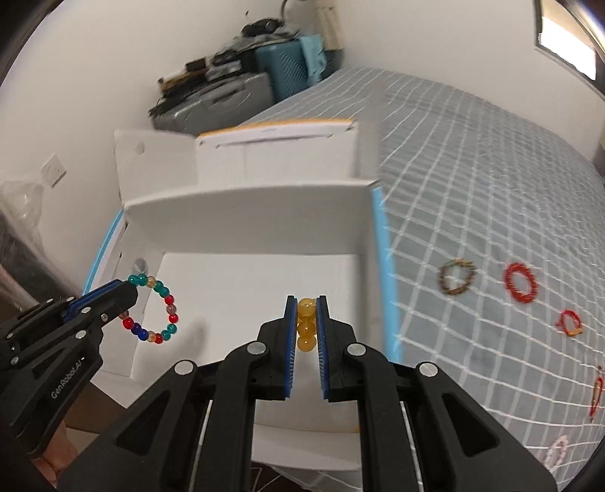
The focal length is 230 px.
Input: Do you have the grey checked bedspread in sight? Reply YES or NO.
Output: YES
Input: Find the distance between pixel 341,428 and the camera.
Output: approximately 18.3 cm
